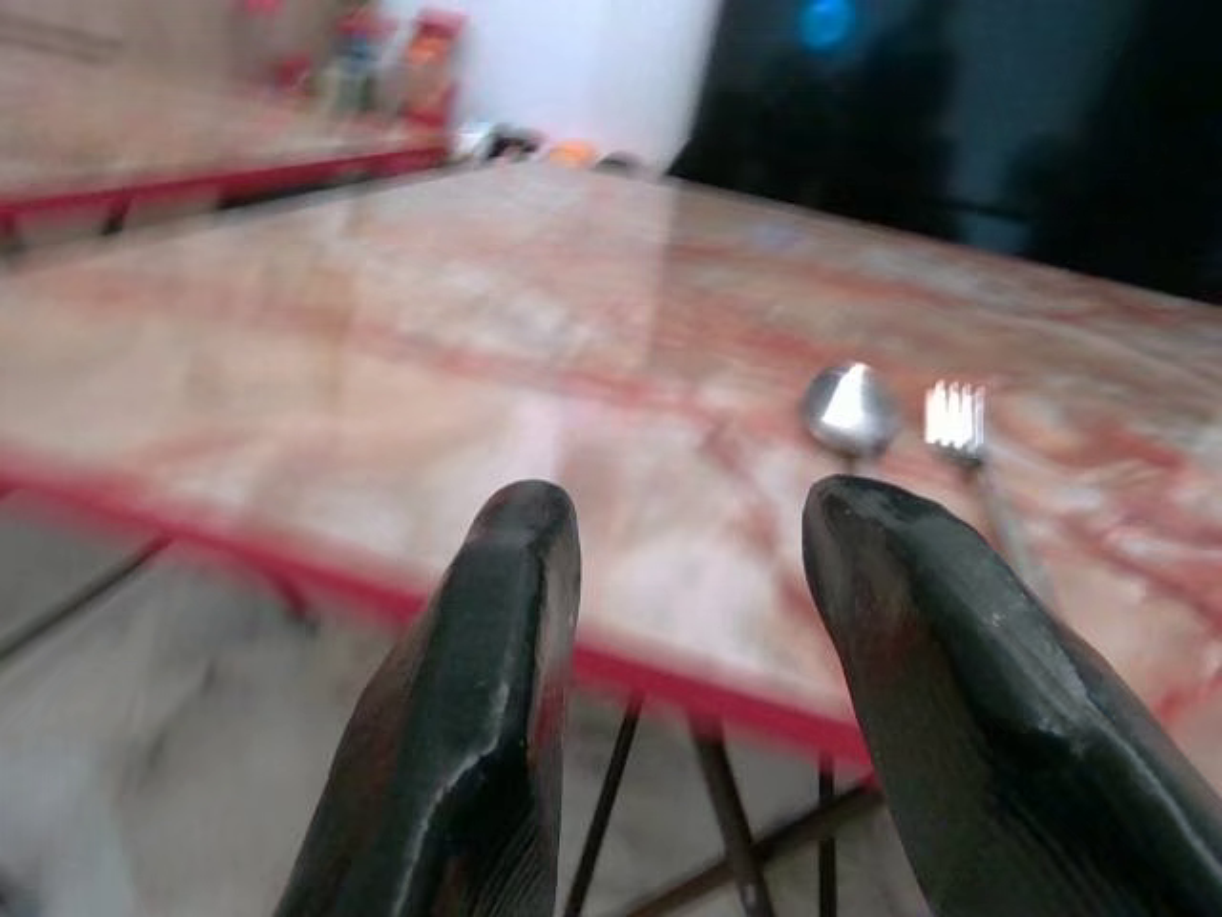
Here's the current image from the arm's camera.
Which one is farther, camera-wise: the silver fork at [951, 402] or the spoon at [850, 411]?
silver fork
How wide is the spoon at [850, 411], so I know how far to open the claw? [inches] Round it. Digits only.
2
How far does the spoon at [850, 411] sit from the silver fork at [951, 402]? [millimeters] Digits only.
88
